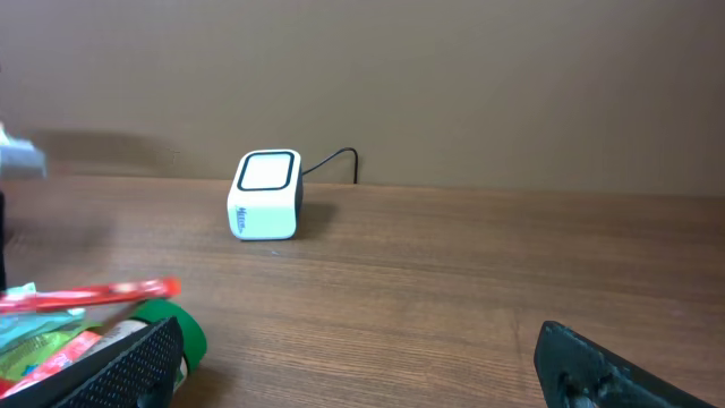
Depth-wise, the surface at (409, 303) or the surface at (238, 207): which comes first? Format: JSON -> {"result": "surface at (409, 303)"}
What's the length of the vector from the surface at (551, 297) to the surface at (409, 303)? Measure in inches. Format: JSON -> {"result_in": 5.7}
the depth at the surface at (684, 60)? Measure in inches. Format: JSON -> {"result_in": 19.1}
please estimate depth for the surface at (551, 297)
Measure in inches. Format: JSON -> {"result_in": 14.6}
Tell me if the surface at (564, 371) is beyond 1.4 inches from the camera. Format: JSON -> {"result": true}
Which of the two, the surface at (142, 99) or the surface at (547, 124), is further from the camera? Format: JSON -> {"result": "surface at (142, 99)"}
Could you work out the distance between the surface at (684, 60) and the surface at (142, 99)? Measure in inches. Format: JSON -> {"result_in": 33.1}
Please compute the straight-line distance between the surface at (238, 207) and the surface at (547, 124). Measure in inches. Format: JSON -> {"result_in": 18.3}
